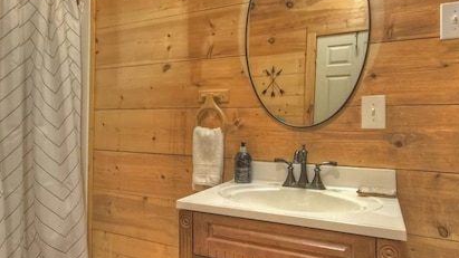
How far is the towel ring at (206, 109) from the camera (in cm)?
157.7
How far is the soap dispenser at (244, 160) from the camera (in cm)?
143.6
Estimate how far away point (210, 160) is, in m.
1.498
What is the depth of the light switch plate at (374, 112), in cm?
127.5
